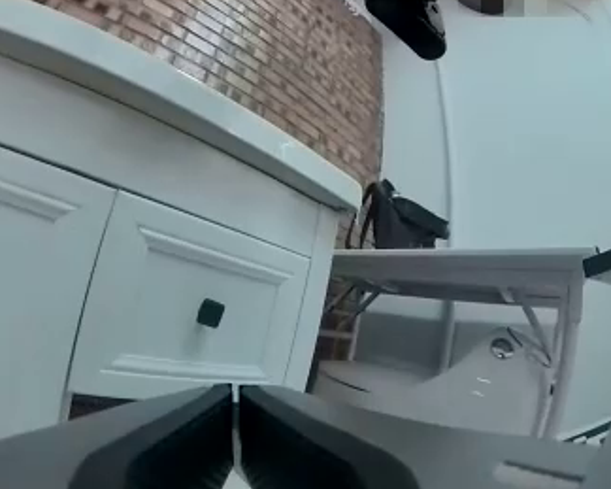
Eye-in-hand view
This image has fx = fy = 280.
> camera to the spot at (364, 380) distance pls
0.714 m
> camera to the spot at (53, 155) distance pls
0.204 m
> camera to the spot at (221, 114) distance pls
0.305 m
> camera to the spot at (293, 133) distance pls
1.122 m
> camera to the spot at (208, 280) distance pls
0.329 m
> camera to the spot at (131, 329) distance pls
0.258 m
